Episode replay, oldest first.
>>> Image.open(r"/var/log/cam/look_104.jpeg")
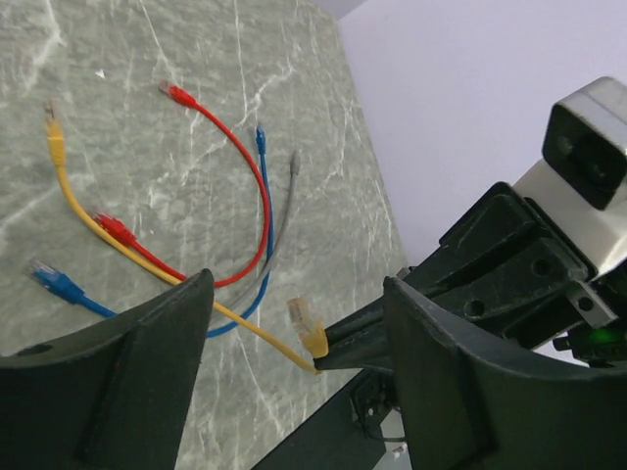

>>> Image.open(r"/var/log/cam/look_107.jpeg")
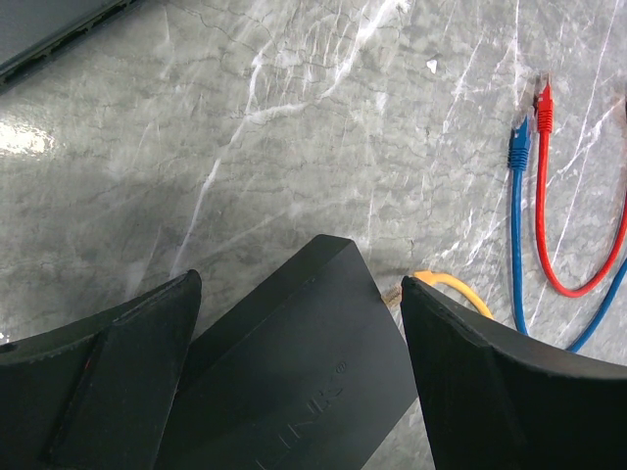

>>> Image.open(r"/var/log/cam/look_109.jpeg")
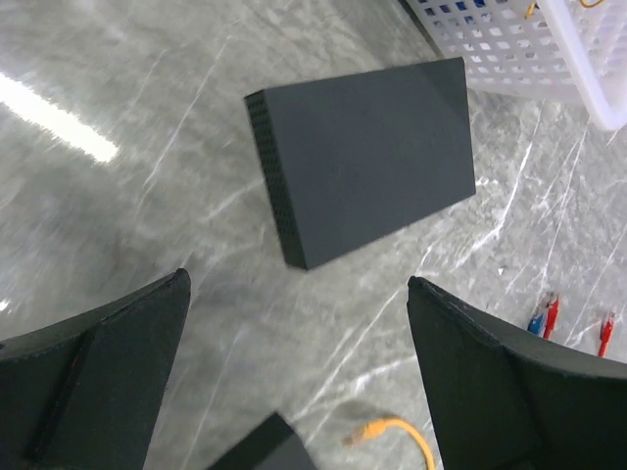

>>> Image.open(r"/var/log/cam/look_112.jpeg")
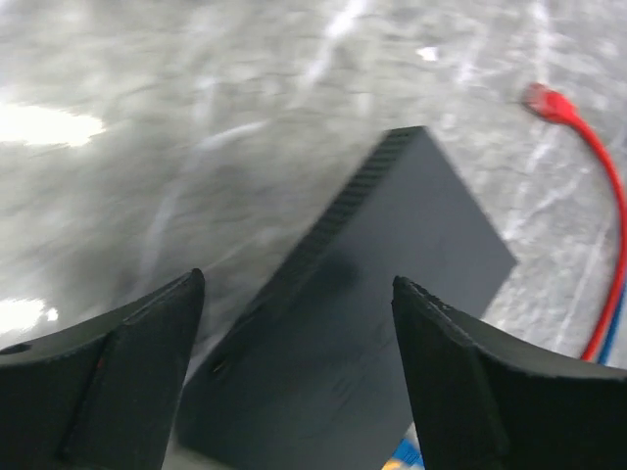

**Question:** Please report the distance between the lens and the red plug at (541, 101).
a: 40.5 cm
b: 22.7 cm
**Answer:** b

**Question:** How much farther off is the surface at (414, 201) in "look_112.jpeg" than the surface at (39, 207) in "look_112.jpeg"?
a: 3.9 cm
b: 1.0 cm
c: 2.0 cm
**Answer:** a

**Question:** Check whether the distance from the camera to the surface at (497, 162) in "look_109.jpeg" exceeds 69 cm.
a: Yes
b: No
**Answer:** b

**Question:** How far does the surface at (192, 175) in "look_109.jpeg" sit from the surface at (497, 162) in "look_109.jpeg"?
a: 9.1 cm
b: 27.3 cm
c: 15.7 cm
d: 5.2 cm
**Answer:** b

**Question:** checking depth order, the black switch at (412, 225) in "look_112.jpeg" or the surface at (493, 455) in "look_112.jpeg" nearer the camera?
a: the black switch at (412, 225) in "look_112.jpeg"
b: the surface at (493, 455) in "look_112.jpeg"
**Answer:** b

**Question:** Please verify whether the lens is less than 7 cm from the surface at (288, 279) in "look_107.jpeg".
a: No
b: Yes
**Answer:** a

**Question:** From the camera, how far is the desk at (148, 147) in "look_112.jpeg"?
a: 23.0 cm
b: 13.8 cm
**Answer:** b

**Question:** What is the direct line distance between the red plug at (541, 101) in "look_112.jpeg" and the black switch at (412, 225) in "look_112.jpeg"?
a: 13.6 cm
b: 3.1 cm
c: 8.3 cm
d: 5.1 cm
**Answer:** a

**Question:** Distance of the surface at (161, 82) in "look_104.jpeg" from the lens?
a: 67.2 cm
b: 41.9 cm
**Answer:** b

